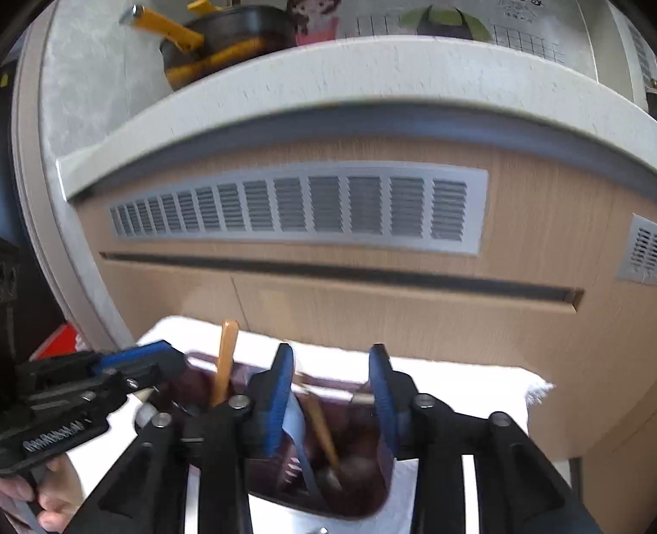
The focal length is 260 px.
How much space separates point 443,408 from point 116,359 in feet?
0.59

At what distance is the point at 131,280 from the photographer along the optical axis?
45.0cm

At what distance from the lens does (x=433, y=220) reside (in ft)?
0.73

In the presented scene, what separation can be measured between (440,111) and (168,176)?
1.050 ft

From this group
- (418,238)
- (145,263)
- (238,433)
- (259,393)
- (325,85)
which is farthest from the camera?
(145,263)

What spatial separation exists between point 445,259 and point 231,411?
0.22m

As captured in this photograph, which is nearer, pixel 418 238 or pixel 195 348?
pixel 418 238

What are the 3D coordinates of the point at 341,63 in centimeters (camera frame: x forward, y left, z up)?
(15.7, -1.0, 15.6)

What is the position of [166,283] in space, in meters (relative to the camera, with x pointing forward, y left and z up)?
(0.402, 0.284, -0.025)

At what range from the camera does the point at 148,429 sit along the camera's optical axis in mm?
61

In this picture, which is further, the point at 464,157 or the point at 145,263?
the point at 145,263

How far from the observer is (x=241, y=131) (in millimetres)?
234

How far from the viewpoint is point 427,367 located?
0.29 m

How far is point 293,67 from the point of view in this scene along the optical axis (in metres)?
0.17

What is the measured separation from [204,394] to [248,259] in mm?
171

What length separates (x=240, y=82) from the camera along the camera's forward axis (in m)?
0.18

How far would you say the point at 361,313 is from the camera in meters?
0.30

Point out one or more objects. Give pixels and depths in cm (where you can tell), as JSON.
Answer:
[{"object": "wooden spoon handle", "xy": [225, 359]}, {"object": "blue spoon", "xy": [294, 424]}, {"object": "chopstick", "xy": [320, 424], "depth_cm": 16.2}]
